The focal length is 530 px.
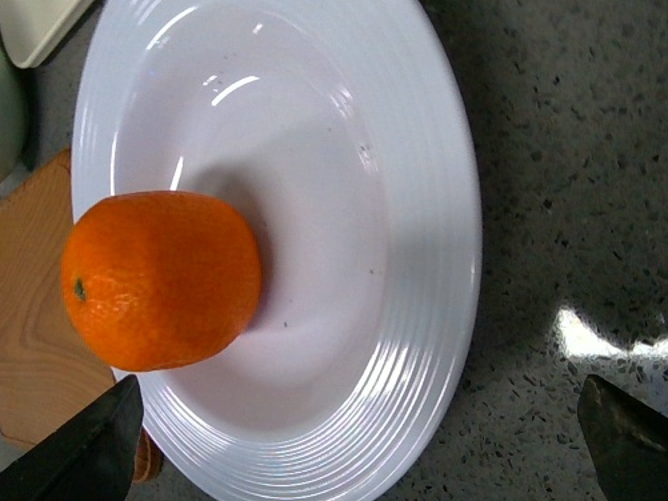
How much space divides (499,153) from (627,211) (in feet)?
0.120

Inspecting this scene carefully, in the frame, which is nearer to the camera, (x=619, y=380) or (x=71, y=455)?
(x=71, y=455)

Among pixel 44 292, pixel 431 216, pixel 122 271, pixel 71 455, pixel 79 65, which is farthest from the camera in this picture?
pixel 44 292

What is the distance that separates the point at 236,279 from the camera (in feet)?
0.651

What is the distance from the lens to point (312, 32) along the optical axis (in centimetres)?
15.8

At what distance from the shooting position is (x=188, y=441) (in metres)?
0.226

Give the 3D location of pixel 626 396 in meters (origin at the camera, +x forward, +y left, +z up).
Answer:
(0.094, -0.051, -0.026)

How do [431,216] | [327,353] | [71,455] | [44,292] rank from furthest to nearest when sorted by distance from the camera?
[44,292] → [327,353] → [431,216] → [71,455]

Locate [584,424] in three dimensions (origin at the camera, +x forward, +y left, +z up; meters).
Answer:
(0.104, -0.049, -0.034)

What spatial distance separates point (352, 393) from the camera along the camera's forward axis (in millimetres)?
165

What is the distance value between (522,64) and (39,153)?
35.5 cm

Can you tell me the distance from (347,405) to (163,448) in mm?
115

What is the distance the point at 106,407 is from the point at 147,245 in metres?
0.098

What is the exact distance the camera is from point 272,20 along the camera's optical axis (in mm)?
174

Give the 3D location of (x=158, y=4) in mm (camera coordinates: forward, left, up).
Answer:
(202, 67, 94)

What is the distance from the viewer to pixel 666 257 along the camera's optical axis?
13.1 centimetres

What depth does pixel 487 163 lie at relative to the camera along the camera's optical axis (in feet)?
0.516

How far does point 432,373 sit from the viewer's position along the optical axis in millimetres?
140

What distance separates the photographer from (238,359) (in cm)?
23.0

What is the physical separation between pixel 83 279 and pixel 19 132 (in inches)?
9.84

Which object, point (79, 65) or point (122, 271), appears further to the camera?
point (79, 65)

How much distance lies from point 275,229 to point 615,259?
12.1 cm

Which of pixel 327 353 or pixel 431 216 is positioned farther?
pixel 327 353
